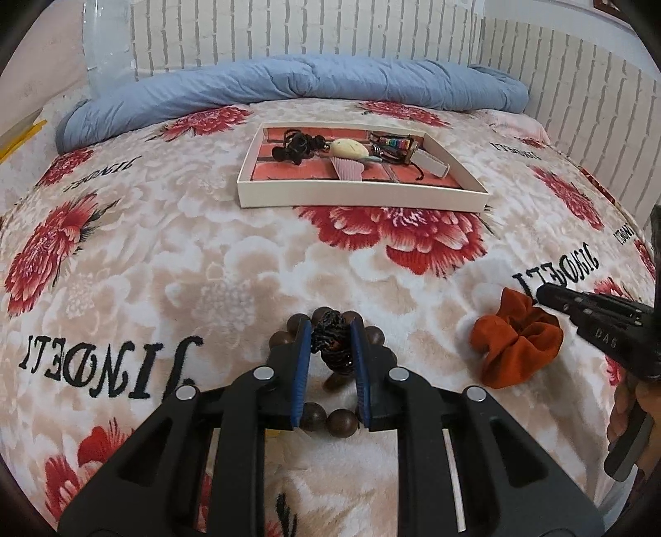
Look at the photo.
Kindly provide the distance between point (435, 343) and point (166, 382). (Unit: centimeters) approx. 20.9 cm
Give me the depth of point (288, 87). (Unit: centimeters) approx. 66.0 cm
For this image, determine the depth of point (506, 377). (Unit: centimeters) approx. 13.5 cm
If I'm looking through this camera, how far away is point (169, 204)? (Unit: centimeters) approx. 28.1 cm
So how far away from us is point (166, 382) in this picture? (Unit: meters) approx. 0.144 m
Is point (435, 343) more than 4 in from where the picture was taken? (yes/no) yes
